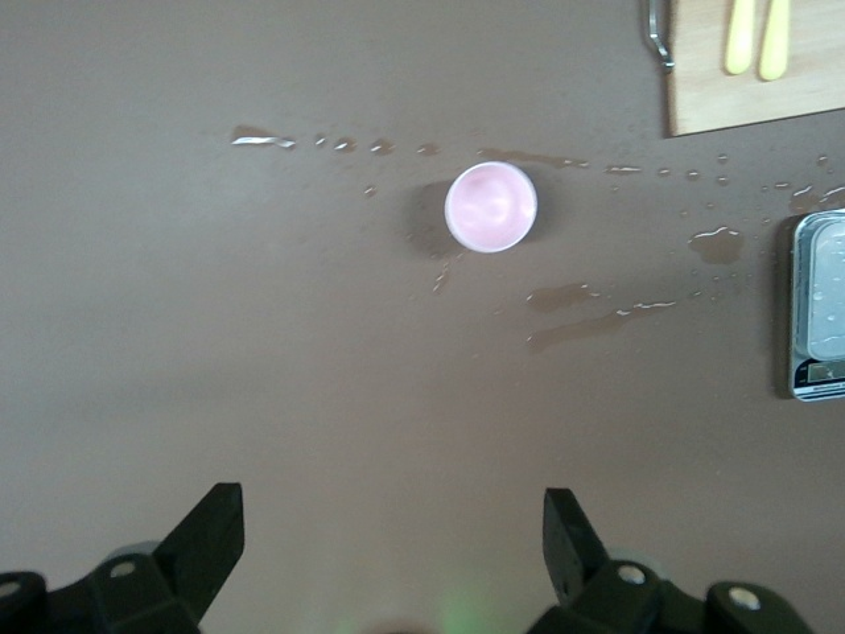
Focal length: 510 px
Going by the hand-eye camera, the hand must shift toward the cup up.
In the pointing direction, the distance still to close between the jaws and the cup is 13 inches.
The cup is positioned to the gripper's right.
